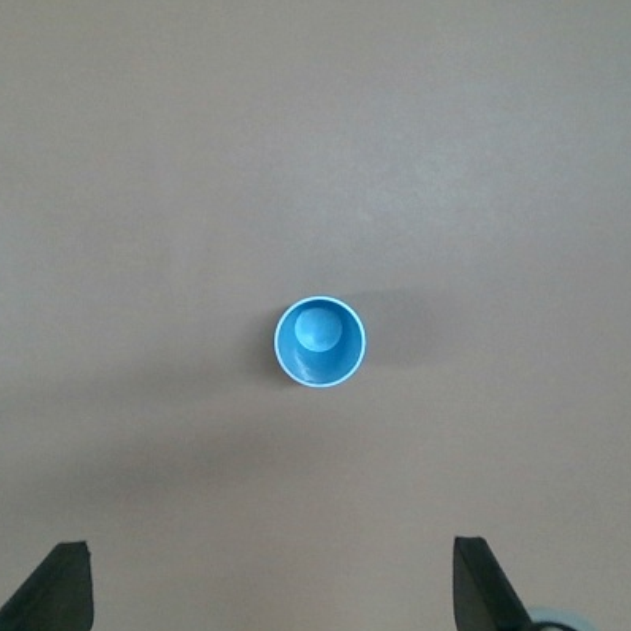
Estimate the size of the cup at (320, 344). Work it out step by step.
True size: about 9.2 cm
Edge pixels: (320, 297), (320, 387)
Size in pixels = 387 - 297 = 90 px
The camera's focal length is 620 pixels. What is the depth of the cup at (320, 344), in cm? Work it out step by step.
Depth = focal length * true size / size in pixels = 620 * 9.2 / 90 = 63.4 cm
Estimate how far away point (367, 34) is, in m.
0.59
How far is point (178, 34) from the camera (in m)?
0.59
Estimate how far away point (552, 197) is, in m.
0.61
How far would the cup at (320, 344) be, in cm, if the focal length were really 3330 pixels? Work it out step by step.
Depth = focal length * true size / size in pixels = 3330 * 9.2 / 90 = 340.4 cm
